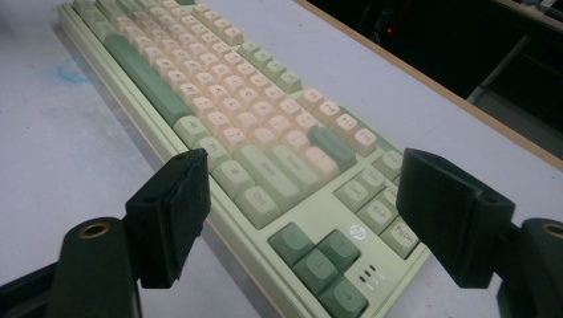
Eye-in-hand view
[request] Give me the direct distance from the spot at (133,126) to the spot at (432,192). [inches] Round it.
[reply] about 8 inches
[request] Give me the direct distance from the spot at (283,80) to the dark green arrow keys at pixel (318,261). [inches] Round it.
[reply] about 6 inches
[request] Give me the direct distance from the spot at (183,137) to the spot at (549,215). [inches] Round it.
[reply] about 14 inches
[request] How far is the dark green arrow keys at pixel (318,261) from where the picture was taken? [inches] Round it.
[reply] about 6 inches
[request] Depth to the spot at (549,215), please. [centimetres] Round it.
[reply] about 28 centimetres
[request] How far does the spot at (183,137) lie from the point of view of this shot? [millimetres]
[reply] about 189 millimetres
